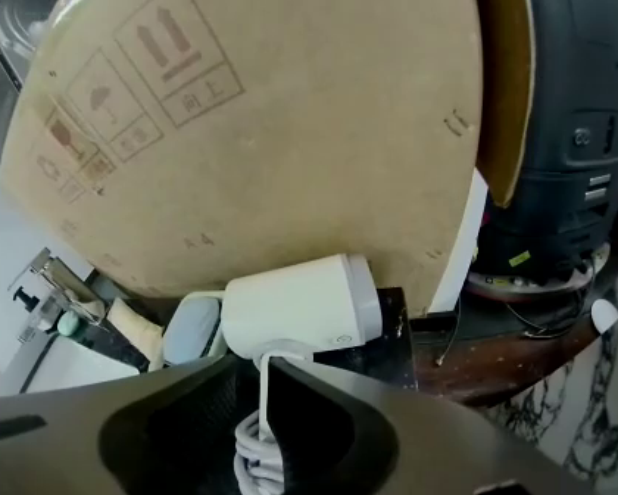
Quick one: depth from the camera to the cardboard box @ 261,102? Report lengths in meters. 0.109 m
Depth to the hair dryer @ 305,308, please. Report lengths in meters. 0.151 m
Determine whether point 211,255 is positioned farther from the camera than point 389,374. yes
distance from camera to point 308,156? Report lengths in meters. 0.138 m
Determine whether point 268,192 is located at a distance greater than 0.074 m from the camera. yes
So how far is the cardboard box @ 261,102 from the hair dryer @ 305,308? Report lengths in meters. 0.132 m
